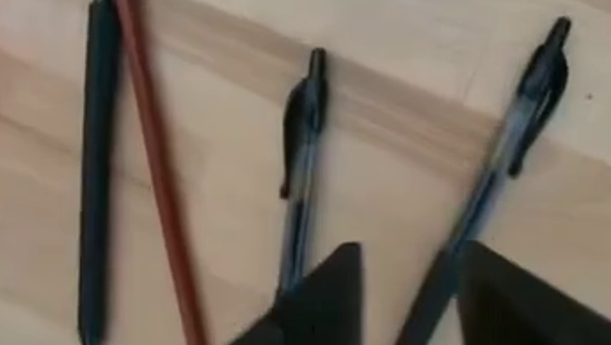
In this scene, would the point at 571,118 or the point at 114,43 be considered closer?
the point at 571,118

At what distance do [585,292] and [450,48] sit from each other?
9.9cm

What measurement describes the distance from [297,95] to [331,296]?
5.40 inches

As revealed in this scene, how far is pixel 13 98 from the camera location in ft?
0.767

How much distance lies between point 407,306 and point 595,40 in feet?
0.379

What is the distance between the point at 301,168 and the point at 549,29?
101 mm

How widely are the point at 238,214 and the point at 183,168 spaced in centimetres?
2.7

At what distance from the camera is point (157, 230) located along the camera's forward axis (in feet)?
0.742

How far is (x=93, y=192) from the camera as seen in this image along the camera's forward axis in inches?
8.86

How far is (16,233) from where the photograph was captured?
9.37 inches

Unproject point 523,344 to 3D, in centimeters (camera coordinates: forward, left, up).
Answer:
(7.0, -2.7, -2.1)

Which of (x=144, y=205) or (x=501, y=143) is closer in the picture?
(x=501, y=143)

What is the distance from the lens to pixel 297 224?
0.214 meters

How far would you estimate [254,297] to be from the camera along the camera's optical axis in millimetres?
221

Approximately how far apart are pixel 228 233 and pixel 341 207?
45mm

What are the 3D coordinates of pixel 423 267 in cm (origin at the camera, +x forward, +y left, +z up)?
(20.8, -4.3, -3.5)

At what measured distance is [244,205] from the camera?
0.719ft

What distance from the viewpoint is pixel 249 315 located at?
222 mm

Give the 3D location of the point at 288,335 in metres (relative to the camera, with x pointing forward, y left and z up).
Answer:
(0.069, 0.002, -0.019)

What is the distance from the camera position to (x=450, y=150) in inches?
7.99

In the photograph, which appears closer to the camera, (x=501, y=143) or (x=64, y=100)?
(x=501, y=143)
